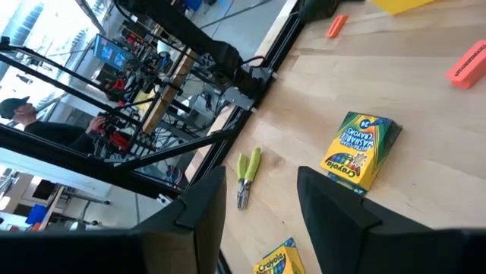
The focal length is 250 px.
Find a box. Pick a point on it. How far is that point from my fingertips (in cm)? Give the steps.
Where the fingertips would meet: at (265, 177), depth: about 10.9 cm
Box: at (367, 135), depth: about 34.1 cm
Ahead = object depth - fingertip depth = 34.1 - 10.9 = 23.2 cm
Right of the fingertips: about 16.4 cm
Down from the fingertips: about -1.8 cm
Total distance = sqrt(ahead^2 + right^2 + down^2) = sqrt(23.2^2 + 16.4^2 + (-1.8)^2) = 28.5 cm
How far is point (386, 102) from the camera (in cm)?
37.0
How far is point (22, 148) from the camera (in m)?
0.490
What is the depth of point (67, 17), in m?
4.367
